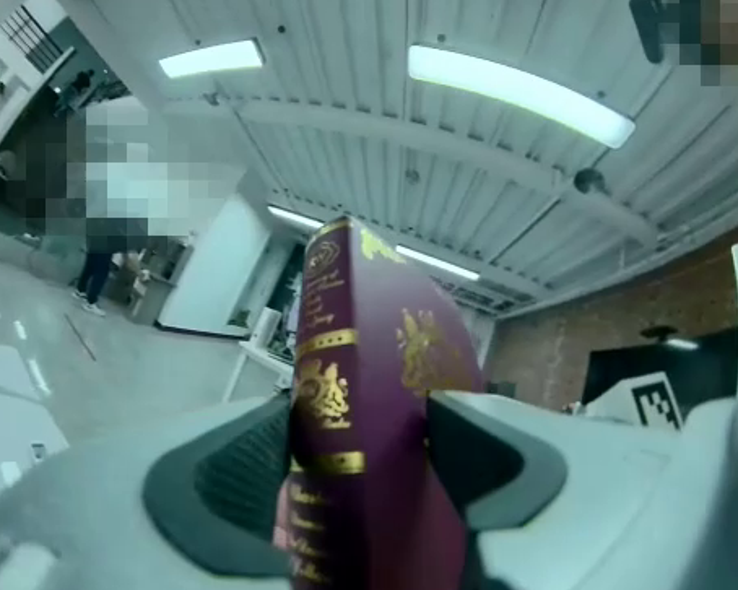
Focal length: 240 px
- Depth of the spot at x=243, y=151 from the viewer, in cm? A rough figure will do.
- About 300 cm.
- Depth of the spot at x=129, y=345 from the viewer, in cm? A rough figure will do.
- About 192 cm.
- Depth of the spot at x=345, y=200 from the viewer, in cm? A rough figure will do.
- About 344 cm.
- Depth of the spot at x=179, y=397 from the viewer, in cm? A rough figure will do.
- About 173 cm.
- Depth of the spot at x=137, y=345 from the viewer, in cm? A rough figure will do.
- About 204 cm.
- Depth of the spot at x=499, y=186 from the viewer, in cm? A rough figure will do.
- About 203 cm.
